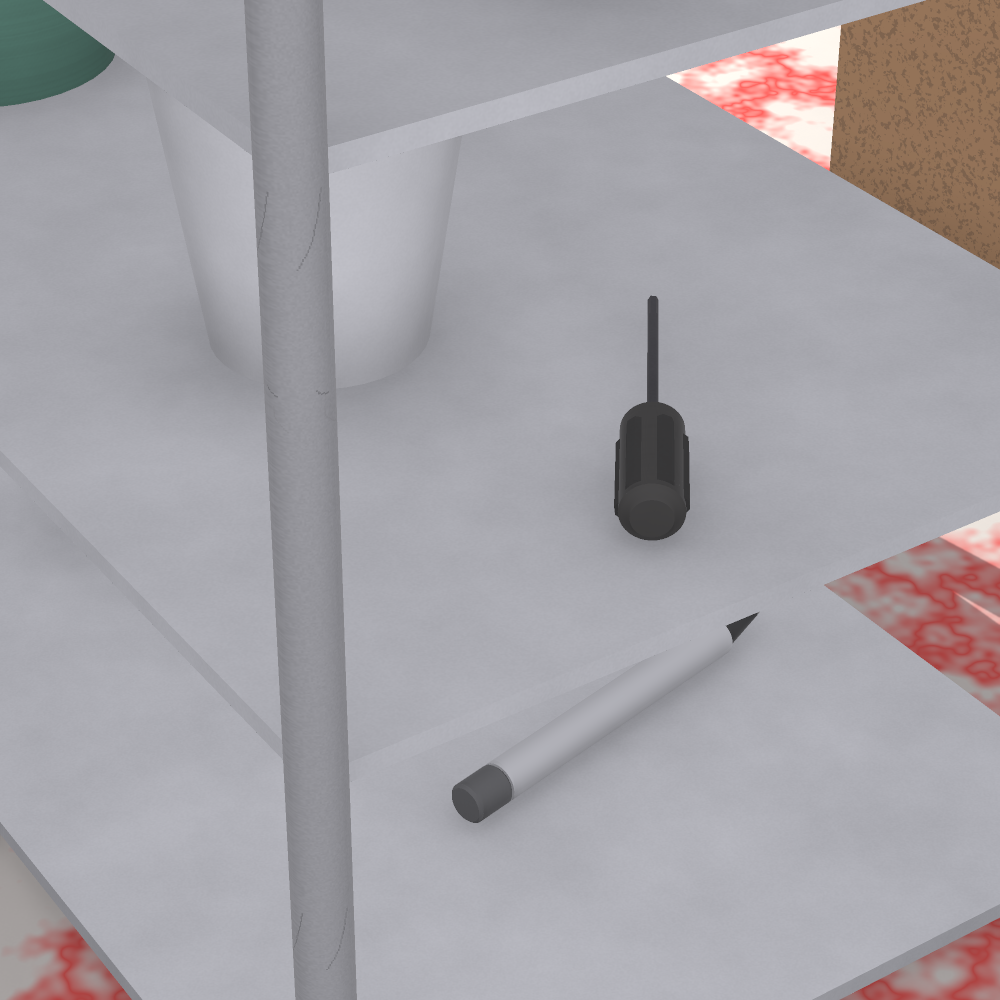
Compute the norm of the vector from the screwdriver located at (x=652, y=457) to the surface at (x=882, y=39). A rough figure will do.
approximately 50 centimetres
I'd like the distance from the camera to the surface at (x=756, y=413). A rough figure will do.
approximately 74 centimetres
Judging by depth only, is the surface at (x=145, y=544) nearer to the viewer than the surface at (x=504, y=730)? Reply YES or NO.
YES
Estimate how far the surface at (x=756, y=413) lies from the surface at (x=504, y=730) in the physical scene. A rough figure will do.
approximately 18 centimetres
